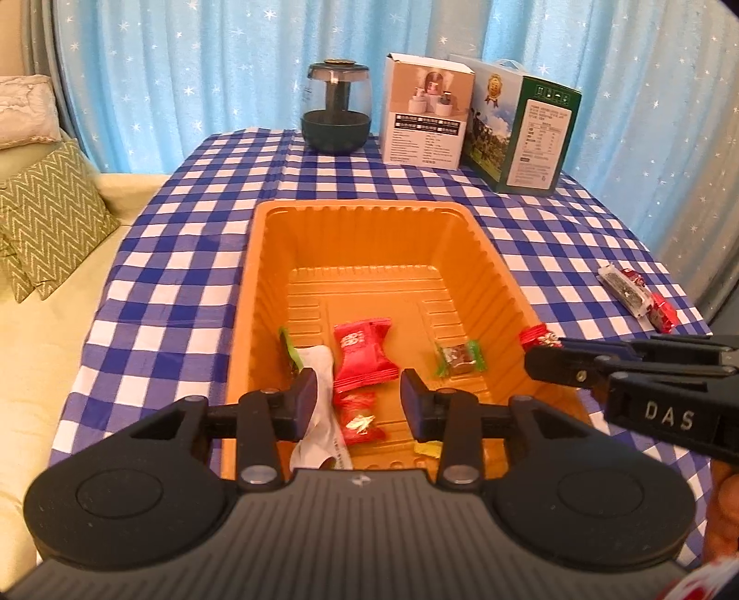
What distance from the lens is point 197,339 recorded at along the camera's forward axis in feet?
0.90

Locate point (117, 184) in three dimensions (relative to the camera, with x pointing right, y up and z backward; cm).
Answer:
(-78.5, 34.8, -87.4)

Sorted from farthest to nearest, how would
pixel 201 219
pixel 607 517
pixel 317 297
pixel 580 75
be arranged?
pixel 580 75 → pixel 201 219 → pixel 317 297 → pixel 607 517

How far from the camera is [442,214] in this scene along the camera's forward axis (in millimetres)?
342

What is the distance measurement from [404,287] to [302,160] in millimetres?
330

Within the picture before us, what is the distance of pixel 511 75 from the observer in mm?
405

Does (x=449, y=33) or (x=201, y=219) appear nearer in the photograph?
(x=201, y=219)

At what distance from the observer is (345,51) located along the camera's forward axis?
0.68 metres

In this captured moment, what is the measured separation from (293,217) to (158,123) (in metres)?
0.94

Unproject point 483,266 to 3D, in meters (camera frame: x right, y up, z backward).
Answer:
(0.109, 0.023, -0.292)

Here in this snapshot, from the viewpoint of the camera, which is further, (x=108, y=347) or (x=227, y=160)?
(x=227, y=160)

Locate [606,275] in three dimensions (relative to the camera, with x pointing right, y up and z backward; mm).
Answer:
(319, 22, -366)

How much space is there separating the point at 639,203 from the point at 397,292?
92.7cm

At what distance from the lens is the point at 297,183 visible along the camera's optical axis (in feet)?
1.57

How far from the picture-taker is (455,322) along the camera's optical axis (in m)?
0.31

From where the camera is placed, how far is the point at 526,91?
1.305 ft

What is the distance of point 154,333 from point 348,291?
18.8 cm

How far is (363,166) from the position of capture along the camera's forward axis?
1.775 ft

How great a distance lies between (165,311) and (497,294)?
299mm

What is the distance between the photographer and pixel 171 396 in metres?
0.23

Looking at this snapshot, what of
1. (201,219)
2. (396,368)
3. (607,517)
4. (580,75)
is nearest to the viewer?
(607,517)

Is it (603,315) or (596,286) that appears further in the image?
(596,286)

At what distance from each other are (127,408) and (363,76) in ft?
1.90
